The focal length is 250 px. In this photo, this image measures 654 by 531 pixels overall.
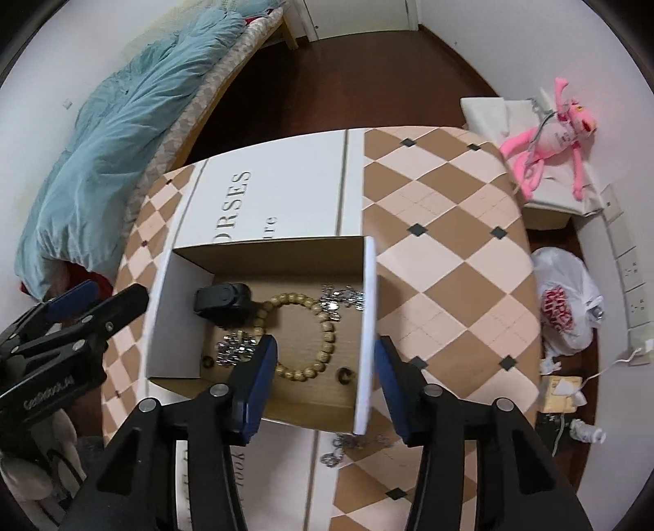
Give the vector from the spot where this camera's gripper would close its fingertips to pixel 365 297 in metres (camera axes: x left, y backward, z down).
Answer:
(-0.022, -0.013, -0.026)

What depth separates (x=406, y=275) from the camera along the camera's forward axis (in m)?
0.213

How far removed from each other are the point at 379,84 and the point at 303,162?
3.716 ft

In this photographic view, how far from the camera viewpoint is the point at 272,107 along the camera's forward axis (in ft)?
3.637

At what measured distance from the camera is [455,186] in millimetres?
227

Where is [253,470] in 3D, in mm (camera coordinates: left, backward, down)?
(69, -186, 187)

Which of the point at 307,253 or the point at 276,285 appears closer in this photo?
the point at 307,253

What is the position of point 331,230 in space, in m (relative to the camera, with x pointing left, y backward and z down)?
(-0.007, -0.246, -0.047)

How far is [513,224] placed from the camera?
19.7 cm

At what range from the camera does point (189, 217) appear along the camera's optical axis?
311 mm

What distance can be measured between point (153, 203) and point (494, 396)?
0.539 metres

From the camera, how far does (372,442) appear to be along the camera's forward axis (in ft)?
0.572

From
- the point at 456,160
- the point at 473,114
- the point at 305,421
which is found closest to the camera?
the point at 305,421

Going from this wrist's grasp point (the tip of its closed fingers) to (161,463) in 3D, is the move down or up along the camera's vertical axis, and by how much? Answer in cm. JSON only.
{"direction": "down", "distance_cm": 1.8}

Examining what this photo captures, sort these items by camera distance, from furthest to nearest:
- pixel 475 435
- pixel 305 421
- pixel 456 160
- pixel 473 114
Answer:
1. pixel 473 114
2. pixel 456 160
3. pixel 305 421
4. pixel 475 435

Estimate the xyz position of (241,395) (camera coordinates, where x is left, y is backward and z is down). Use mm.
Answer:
(29, -78, 41)

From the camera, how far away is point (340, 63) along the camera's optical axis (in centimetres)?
115.4

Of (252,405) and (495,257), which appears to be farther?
(495,257)

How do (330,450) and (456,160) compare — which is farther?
(456,160)

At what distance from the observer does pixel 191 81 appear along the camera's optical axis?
18.68 inches

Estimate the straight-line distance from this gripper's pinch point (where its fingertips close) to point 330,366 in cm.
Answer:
8.3

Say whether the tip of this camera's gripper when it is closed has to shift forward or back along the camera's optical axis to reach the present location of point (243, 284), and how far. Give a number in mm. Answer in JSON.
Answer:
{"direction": "forward", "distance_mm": 65}

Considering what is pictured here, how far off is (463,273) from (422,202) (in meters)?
0.082

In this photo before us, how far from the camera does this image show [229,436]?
0.213ft

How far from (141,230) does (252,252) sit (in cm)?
29.8

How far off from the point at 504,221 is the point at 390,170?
13.4 centimetres

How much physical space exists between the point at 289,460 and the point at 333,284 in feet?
0.554
